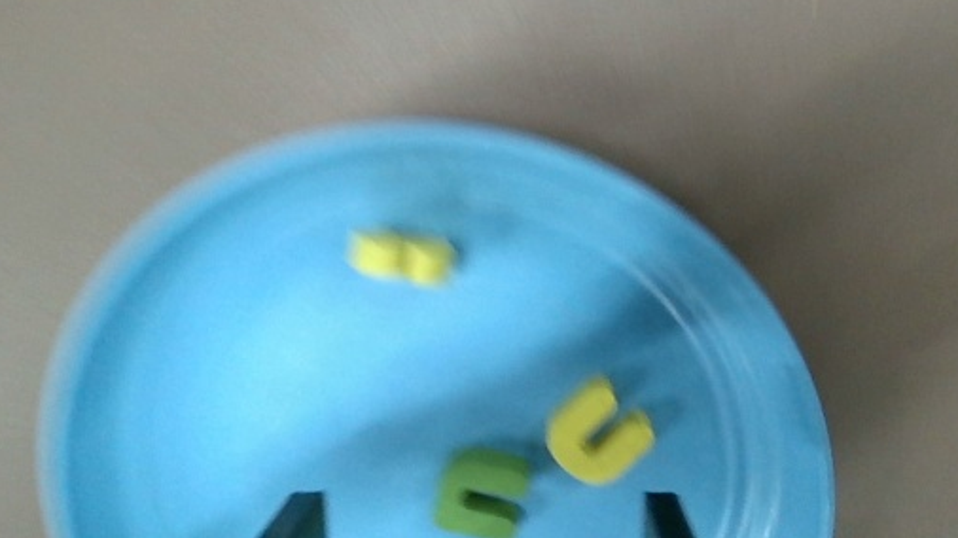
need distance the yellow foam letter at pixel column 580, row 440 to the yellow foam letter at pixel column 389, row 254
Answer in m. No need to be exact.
0.07 metres
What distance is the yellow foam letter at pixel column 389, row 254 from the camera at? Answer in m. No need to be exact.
0.18 metres
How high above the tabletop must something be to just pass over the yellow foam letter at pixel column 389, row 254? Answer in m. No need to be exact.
0.02 metres
